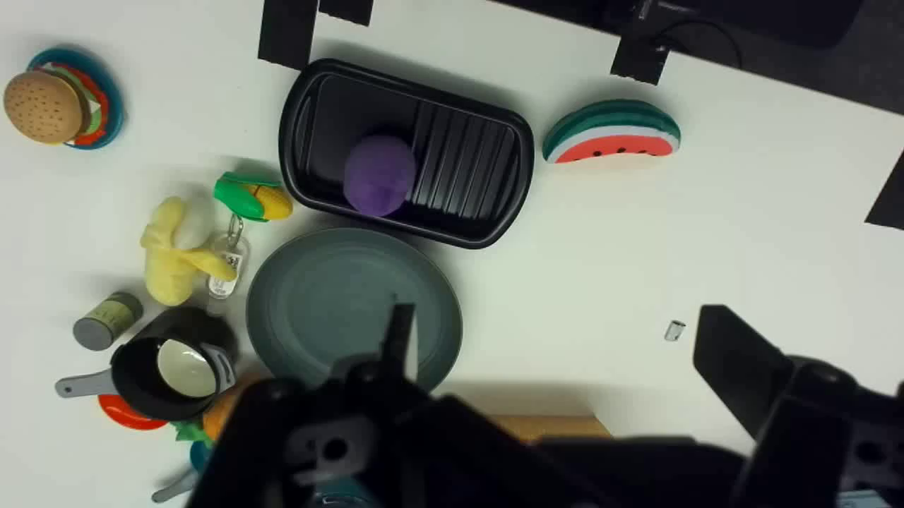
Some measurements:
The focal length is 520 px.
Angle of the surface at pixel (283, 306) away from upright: 65 deg
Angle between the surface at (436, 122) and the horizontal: 4 deg
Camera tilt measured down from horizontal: 65 deg
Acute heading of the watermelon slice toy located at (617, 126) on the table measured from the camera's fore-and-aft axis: 79 deg
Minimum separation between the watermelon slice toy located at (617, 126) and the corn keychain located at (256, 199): 0.270 m
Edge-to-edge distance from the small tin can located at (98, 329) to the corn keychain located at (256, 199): 0.082 m
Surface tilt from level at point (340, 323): 2 deg
